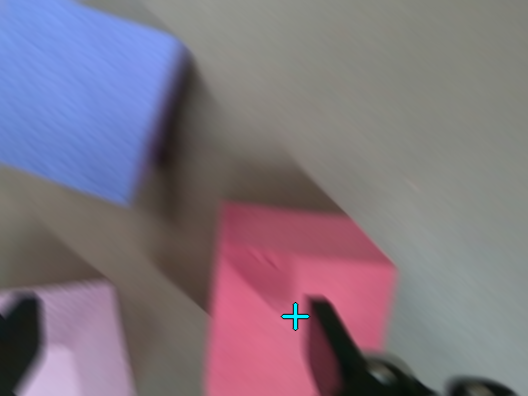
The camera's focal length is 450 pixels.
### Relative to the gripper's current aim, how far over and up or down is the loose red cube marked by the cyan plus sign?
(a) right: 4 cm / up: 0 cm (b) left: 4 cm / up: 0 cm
a

